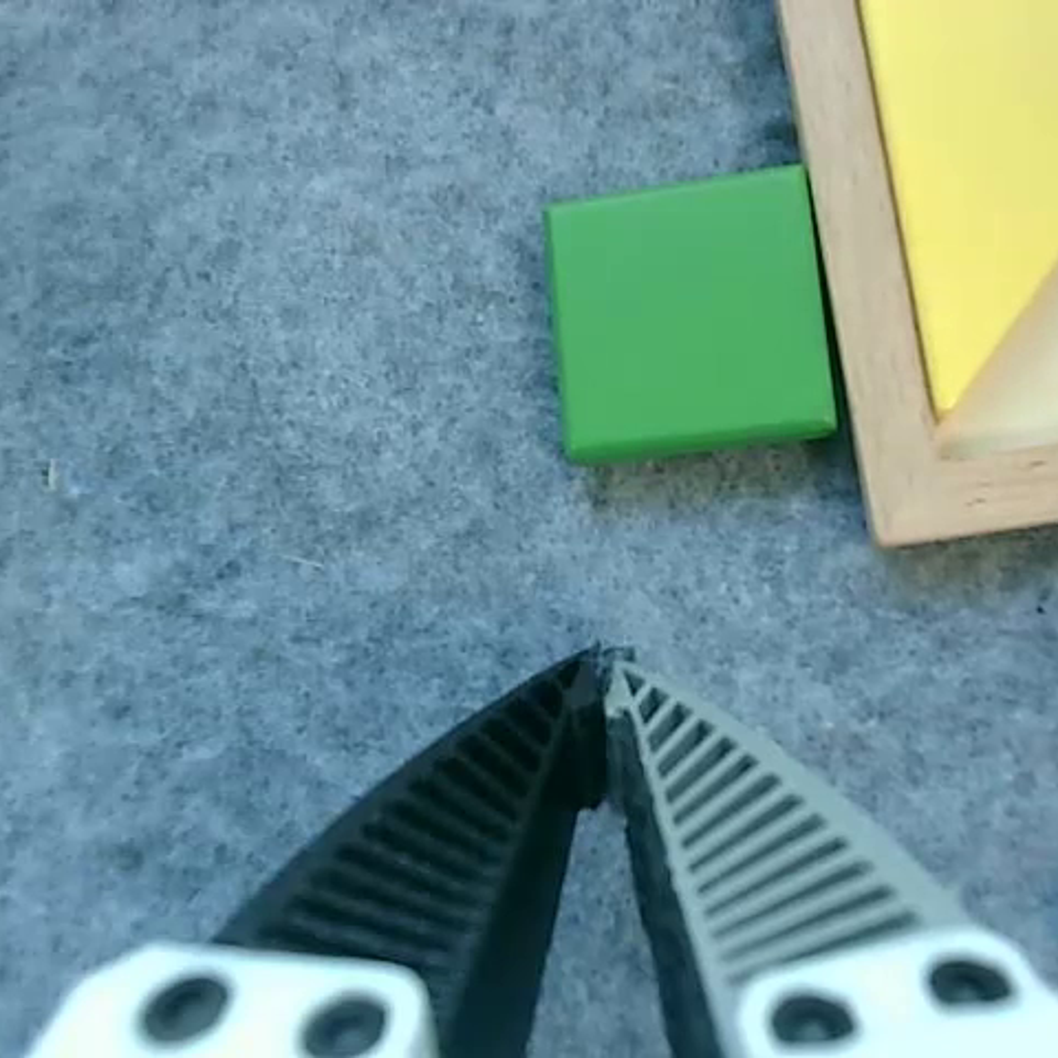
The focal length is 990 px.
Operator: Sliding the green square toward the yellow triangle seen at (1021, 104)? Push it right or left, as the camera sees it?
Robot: right
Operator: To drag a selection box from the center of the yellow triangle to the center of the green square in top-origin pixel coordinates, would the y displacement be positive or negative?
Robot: positive
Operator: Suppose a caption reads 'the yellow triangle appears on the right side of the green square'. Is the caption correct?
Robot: yes
